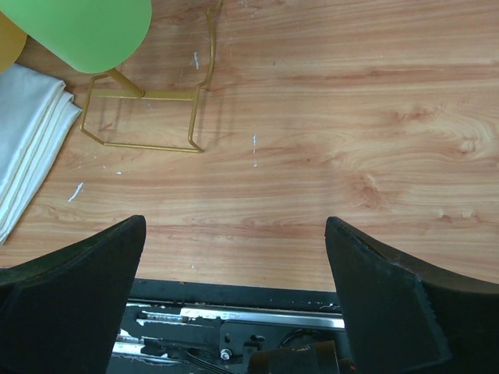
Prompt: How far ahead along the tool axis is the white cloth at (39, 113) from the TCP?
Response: 270 mm

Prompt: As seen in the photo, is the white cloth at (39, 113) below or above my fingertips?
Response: above

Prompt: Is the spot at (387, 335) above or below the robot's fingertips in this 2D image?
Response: below

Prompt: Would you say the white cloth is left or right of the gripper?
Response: left

